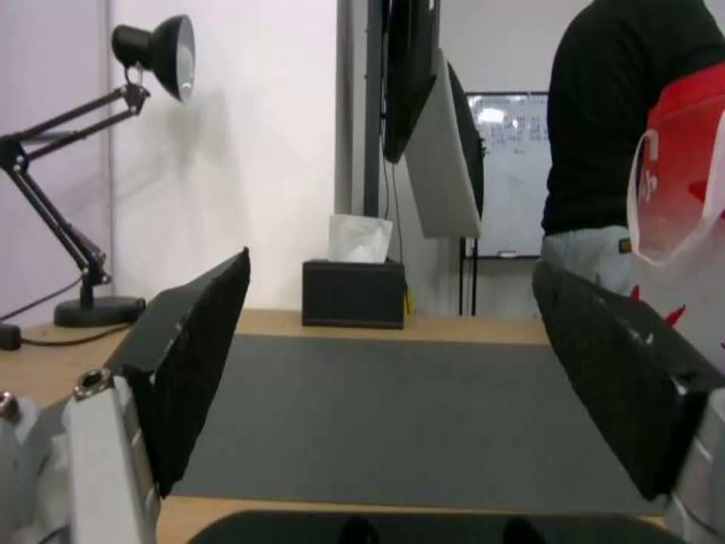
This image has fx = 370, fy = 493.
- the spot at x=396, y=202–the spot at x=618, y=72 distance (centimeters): 191.4
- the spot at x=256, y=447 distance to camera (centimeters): 31.4
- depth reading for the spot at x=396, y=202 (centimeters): 288.5
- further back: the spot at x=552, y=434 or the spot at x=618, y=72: spot at x=618, y=72
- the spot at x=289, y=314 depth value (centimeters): 82.0
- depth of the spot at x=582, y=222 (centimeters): 116.4
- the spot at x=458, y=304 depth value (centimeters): 291.6
